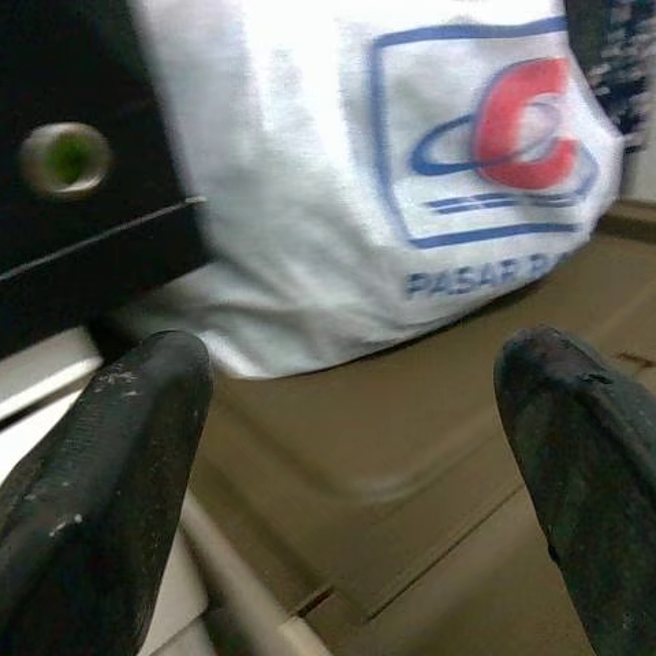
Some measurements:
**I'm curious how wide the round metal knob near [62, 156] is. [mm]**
about 31 mm

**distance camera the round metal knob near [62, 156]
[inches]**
about 7.8 in

